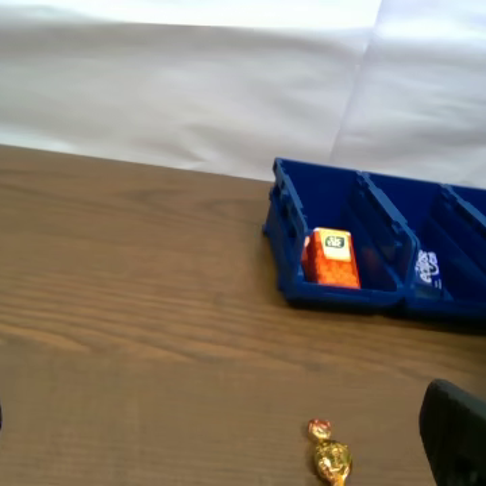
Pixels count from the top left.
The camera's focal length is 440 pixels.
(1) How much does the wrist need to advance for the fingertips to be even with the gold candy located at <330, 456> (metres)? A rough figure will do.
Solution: 0.11 metres forward.
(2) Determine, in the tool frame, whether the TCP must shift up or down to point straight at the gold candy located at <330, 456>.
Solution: You'd move down.
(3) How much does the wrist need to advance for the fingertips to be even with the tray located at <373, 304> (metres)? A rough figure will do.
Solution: 0.26 metres forward.
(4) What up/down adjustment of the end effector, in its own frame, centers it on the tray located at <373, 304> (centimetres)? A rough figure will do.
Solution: It's 14 centimetres down.
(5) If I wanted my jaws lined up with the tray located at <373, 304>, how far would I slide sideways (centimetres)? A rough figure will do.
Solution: I'd say 13 centimetres to the right.
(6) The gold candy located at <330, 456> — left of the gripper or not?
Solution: no
